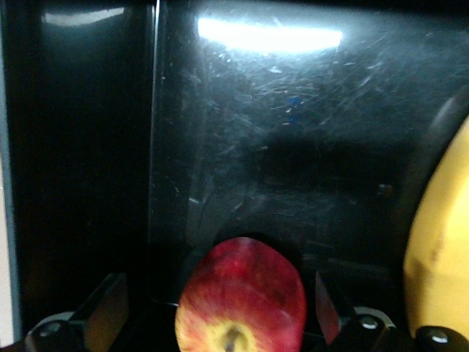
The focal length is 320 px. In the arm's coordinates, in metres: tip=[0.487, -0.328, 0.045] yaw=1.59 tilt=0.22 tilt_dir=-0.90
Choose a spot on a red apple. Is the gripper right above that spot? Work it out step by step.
Red apple: pixel (242, 303)
Spot straight below the gripper: (223, 279)
Offset right in the image ≈ 0.012 m
Offset up in the image ≈ -0.006 m
Image right, in the arm's axes = (cos(yaw), sin(yaw)) = (cos(1.59), sin(1.59)) = (-0.019, 1.000)
Image up, in the arm's axes = (-sin(yaw), cos(yaw)) = (-1.000, -0.019)
Move = offset right × image right + offset up × image up = 0.012 × (-0.019, 1.000) + (-0.006) × (-1.000, -0.019) = (0.006, 0.012) m
Target = tip + move = (0.487, -0.328) + (0.006, 0.012) = (0.493, -0.316) m
Distance to move = √(0.006² + 0.012²) = 0.013 m
Lined up (within 0.02 m)? 0.013 < 0.02, so yes
